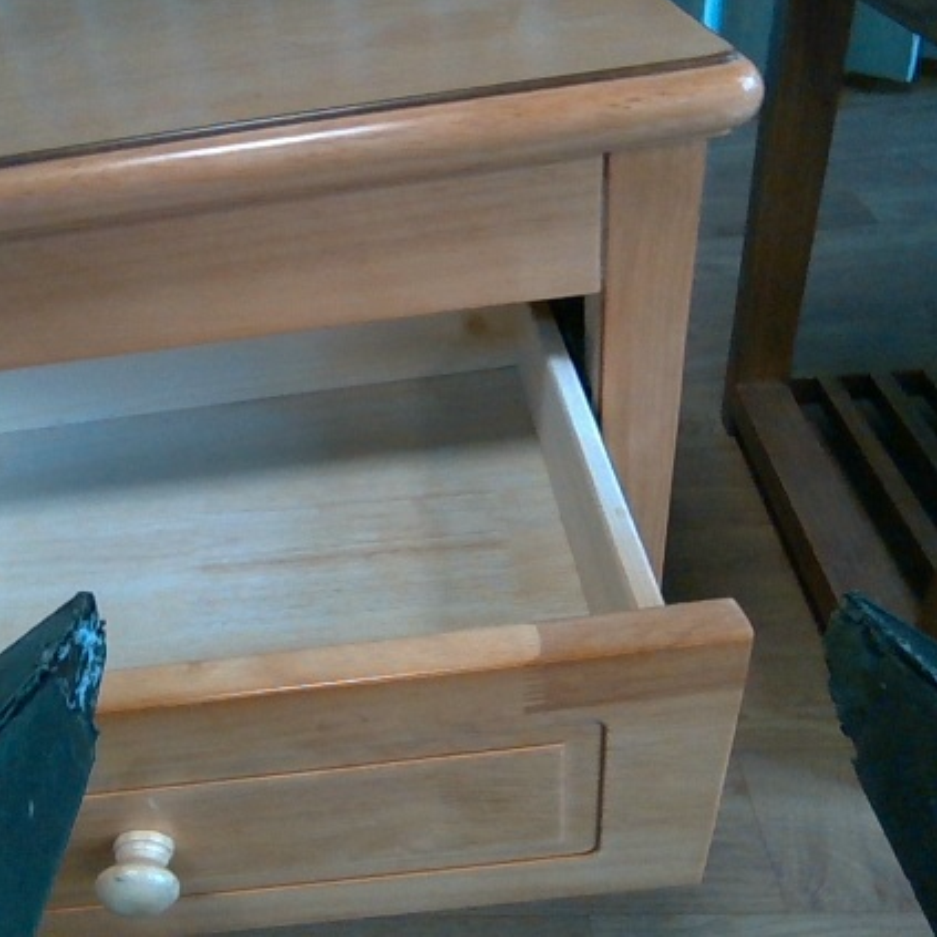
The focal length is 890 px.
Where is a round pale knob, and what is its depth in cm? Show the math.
Position in the image: (138, 876)
Edge pixels: (103, 872), (173, 872)
Apparent size = 173 − 103 = 70 px
Real size ≈ 2.1 cm
Distance from the camera = focal length × real size ÷ apparent size = 890 × 2.1 ÷ 70 = 26.7 cm
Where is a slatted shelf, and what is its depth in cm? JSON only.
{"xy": [849, 488], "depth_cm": 73.1}
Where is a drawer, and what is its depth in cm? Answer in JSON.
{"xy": [218, 537], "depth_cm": 43.3}
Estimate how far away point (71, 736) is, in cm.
9.1
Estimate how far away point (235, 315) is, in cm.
35.9
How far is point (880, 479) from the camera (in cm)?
71.4
